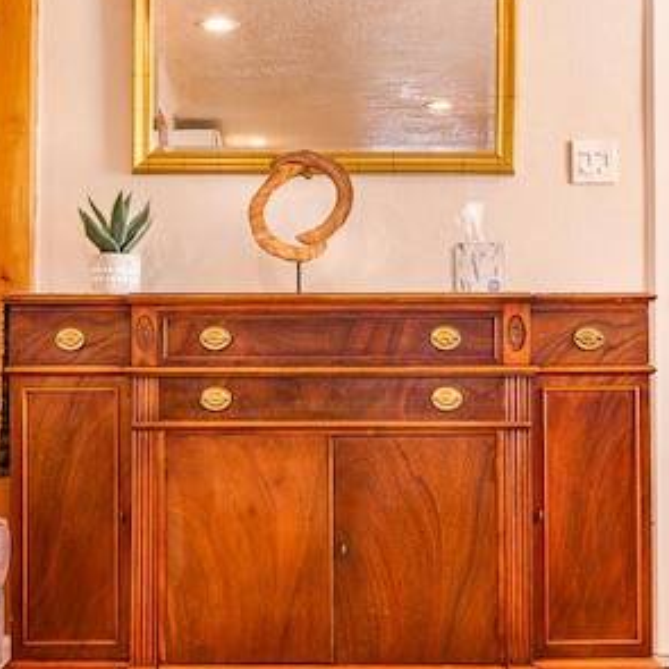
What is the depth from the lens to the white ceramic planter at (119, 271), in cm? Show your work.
Edges: (90, 273), (142, 273)
Real size across the view ≈ 12.9 cm
Size in the image = 142 − 90 = 52 px
Focal length ≈ 1040 px
Depth = focal length × real size ÷ size in the image = 1040 × 12.9 ÷ 52 = 258.0 cm
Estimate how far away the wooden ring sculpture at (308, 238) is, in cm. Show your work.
Edges: (330, 156), (269, 255)
Real size across the view ≈ 29.0 cm
Size in the image = √((330 − 269)² + (255 − 156)²) = 116 px
Depth = focal length × real size ÷ size in the image = 1040 × 29.0 ÷ 116 = 260.0 cm
